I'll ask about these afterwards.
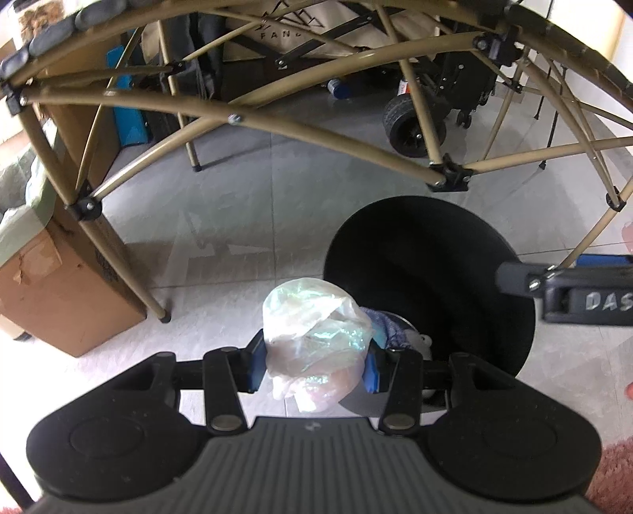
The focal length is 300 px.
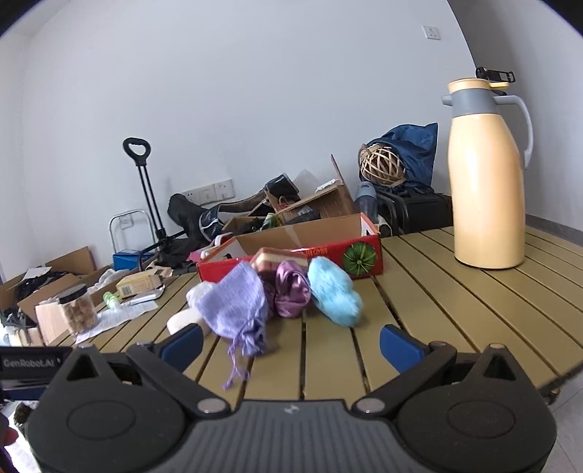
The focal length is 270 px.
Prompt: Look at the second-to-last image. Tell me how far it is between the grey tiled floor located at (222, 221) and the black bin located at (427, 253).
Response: Taking depth into account, the grey tiled floor located at (222, 221) and the black bin located at (427, 253) are 45.7 centimeters apart.

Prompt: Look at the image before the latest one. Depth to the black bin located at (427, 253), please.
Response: In camera coordinates, the black bin located at (427, 253) has a depth of 37.4 centimeters.

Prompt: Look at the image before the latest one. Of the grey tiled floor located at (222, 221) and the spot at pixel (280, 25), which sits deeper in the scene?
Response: Checking the grey tiled floor located at (222, 221) against the spot at pixel (280, 25), the farther from the camera turns out to be the grey tiled floor located at (222, 221).

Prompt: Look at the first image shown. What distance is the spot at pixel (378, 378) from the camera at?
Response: The distance between the lens and the spot at pixel (378, 378) is 10.3 centimeters.

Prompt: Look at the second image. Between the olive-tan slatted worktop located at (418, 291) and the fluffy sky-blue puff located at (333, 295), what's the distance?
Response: Taking depth into account, the olive-tan slatted worktop located at (418, 291) and the fluffy sky-blue puff located at (333, 295) are 14.9 centimeters apart.

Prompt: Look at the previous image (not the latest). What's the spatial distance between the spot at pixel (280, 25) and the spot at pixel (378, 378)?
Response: The distance from the spot at pixel (280, 25) to the spot at pixel (378, 378) is 60.5 centimeters.

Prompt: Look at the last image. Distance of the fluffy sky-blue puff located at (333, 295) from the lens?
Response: The fluffy sky-blue puff located at (333, 295) has a depth from the camera of 31.3 centimeters.

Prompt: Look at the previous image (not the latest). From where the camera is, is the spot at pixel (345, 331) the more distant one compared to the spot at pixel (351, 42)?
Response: no

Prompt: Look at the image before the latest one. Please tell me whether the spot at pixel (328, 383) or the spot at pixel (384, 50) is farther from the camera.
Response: Of the spot at pixel (328, 383) and the spot at pixel (384, 50), the one farther from the camera is the spot at pixel (384, 50).

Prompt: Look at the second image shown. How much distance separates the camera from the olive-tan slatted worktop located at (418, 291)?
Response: In camera coordinates, the olive-tan slatted worktop located at (418, 291) has a depth of 36.8 centimeters.

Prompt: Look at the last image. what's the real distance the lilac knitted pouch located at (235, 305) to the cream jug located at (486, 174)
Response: The real-world distance between the lilac knitted pouch located at (235, 305) and the cream jug located at (486, 174) is approximately 42.4 centimeters.

